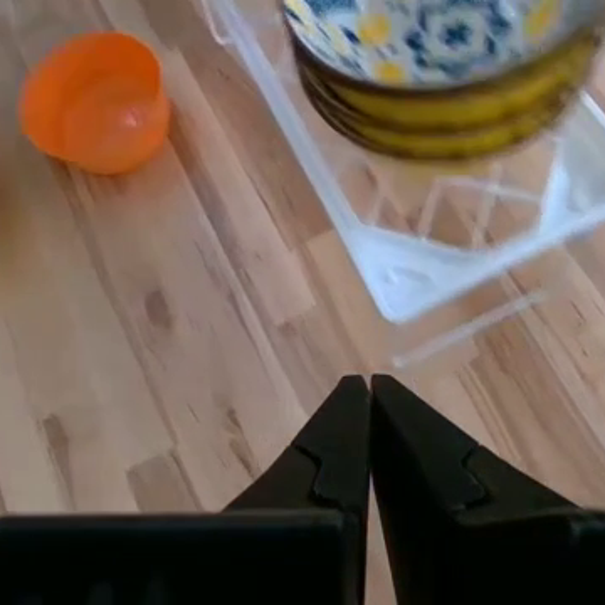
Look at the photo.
### To get to the top bowl near x=409, y=47 in this view, which way must the orange bowl near x=93, y=99 slide, left or right?
1: right
2: left
1

### Is the top bowl near x=409, y=47 at a larger or smaller distance from the camera than the orange bowl near x=93, y=99? Choose farther or closer.
1: closer
2: farther
1

### If the fingers spread to 5.3 centimetres, is the orange bowl near x=93, y=99 too wide for them?
1: No
2: Yes
2

